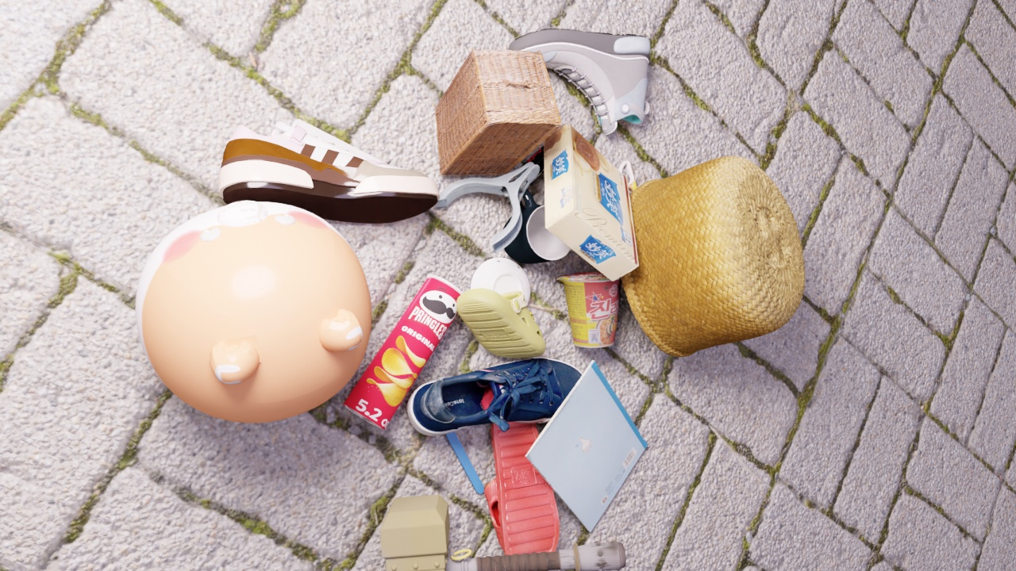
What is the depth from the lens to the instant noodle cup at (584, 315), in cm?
117.0
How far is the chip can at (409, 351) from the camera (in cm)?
103.3
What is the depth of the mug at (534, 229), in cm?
112.0
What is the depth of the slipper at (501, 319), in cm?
107.7
